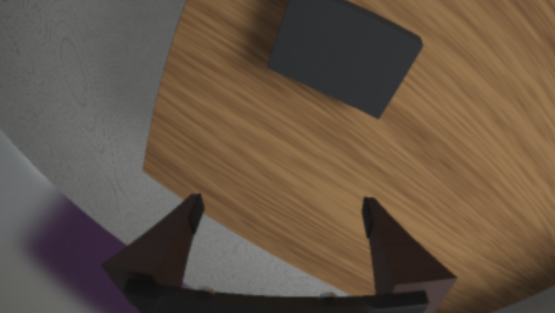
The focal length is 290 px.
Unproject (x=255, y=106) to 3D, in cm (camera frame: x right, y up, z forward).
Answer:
(-3.2, 7.1, 41.6)

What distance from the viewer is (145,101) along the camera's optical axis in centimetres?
188.1

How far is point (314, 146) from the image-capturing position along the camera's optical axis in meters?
0.425

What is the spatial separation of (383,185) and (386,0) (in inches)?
10.57

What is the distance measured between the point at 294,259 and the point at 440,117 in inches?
18.28

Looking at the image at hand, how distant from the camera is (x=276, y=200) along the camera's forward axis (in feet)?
1.747

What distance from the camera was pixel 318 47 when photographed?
0.293 meters

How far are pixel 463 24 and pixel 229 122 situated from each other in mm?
350

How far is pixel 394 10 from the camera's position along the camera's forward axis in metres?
0.270

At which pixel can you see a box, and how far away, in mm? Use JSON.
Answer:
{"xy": [343, 50], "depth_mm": 285}

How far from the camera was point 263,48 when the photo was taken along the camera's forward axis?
35.4 centimetres

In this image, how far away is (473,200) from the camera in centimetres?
38.4

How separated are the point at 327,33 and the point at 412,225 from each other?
0.354 metres

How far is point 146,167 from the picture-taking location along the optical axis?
619mm

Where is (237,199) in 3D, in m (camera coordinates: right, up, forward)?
(-0.079, -0.083, 0.570)
